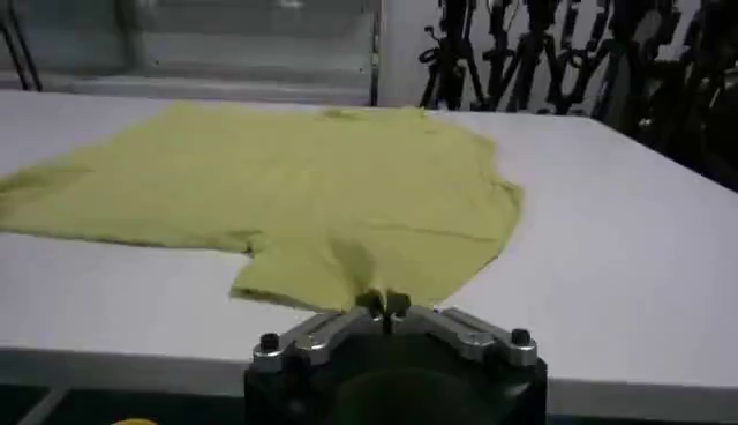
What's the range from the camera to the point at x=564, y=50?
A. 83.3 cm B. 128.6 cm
B

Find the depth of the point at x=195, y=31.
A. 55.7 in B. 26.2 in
A

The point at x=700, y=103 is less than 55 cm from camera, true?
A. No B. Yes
A

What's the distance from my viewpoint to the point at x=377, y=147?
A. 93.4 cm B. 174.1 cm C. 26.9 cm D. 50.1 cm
D

